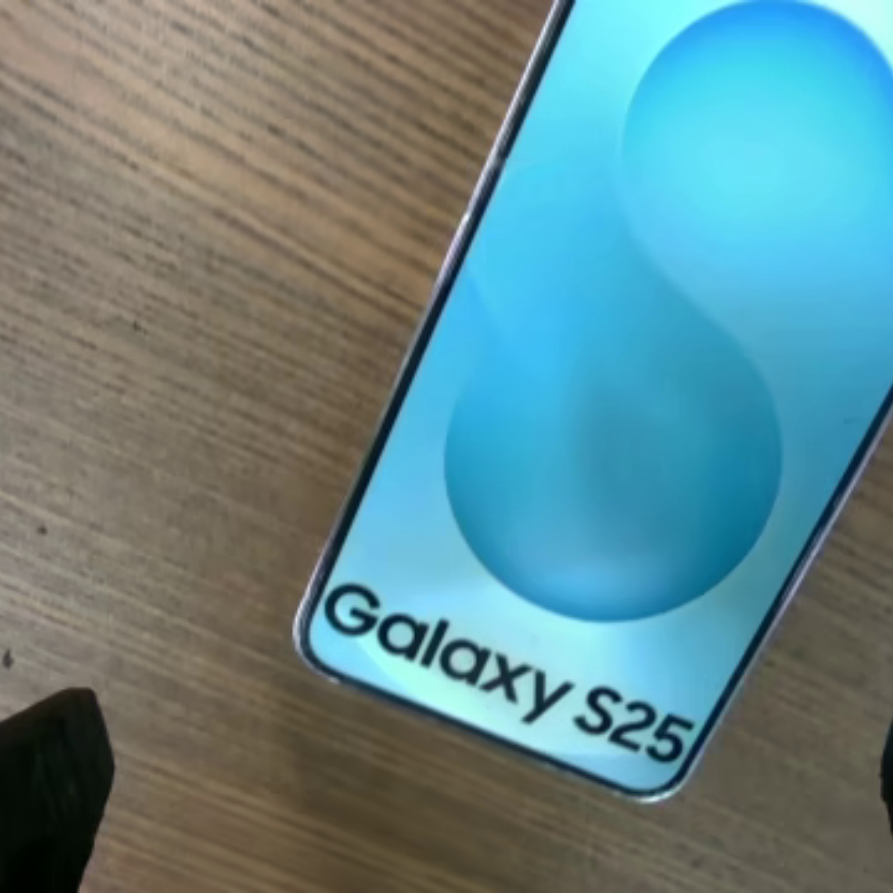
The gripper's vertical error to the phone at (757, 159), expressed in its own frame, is six centimetres up.
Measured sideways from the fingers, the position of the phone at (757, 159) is four centimetres right.
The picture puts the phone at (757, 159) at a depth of eleven centimetres.
